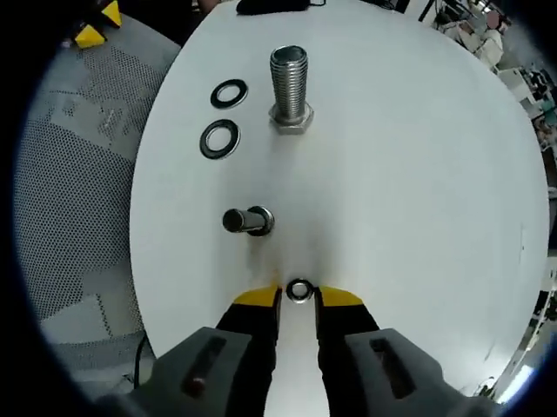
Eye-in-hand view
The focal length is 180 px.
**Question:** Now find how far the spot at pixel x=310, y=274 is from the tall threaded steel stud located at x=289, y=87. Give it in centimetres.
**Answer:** 11.8 cm

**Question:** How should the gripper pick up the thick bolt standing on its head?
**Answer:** Close the fingers around the sides of its upright shaft and lift straight up so that it doesn't tip over.

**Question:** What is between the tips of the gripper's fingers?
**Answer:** A small metal ring, which looks like a nut or washer, is between the yellow fingertips.

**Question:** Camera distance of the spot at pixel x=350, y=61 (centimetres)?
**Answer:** 13.7 cm

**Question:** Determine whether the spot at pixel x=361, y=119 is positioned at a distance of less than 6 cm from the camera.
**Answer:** no

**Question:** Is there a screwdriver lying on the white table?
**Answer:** No, there is no screwdriver on the white table.

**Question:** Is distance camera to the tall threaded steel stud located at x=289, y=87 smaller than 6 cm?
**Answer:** no

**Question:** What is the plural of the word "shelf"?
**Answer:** The plural of "shelf" is "shelves".

